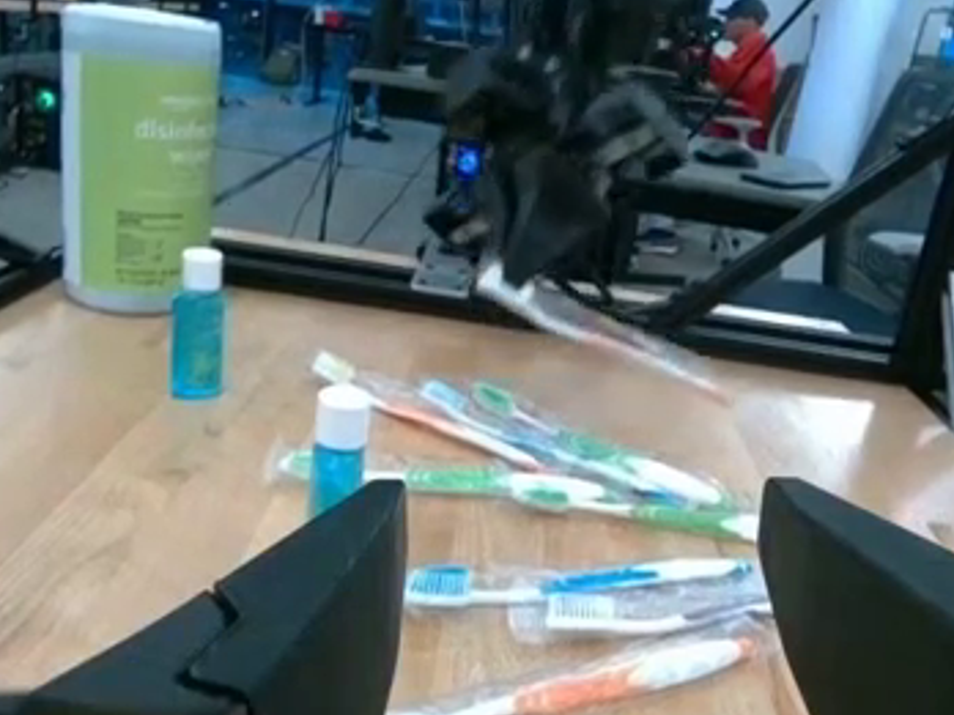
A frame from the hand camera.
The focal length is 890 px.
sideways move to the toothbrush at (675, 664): Right 6.3 centimeters
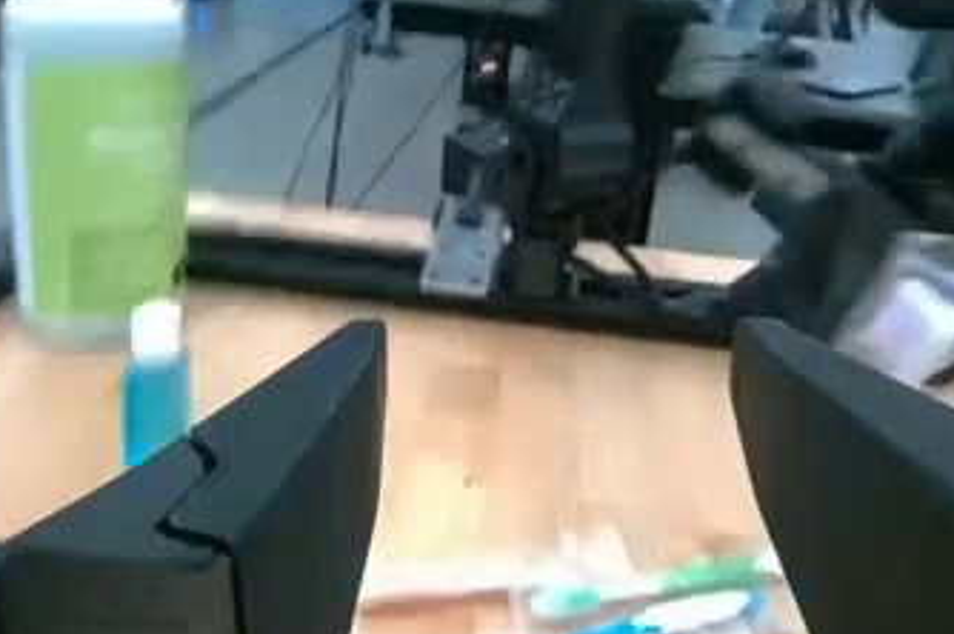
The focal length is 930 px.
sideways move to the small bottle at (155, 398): Left 16.5 centimeters
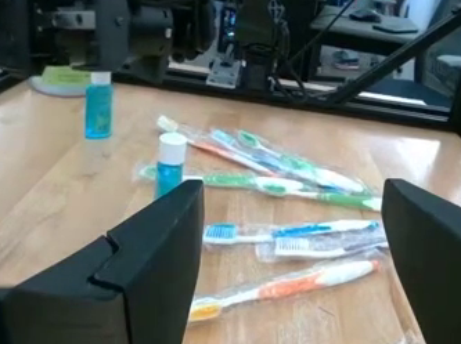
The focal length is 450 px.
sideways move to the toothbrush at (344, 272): Right 6.7 centimeters
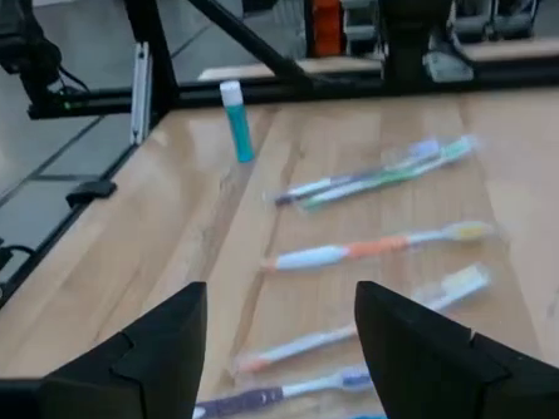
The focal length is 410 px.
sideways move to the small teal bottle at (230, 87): Left 2.4 centimeters
